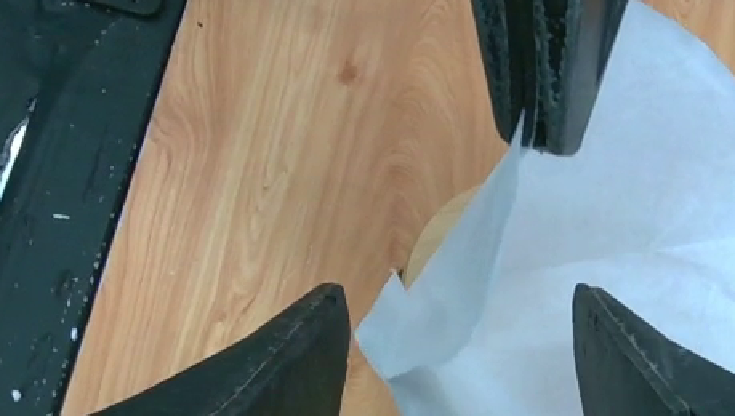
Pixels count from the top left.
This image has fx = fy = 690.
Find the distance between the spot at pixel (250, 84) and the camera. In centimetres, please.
I'd say 48 centimetres.
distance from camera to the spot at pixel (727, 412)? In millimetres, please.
75 millimetres or so.
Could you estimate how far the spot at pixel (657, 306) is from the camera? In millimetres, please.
136 millimetres from the camera.
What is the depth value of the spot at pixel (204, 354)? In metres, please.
I'd say 0.44 metres.
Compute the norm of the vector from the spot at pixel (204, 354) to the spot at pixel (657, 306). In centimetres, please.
I get 35 centimetres.
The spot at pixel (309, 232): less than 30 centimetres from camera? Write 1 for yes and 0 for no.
0
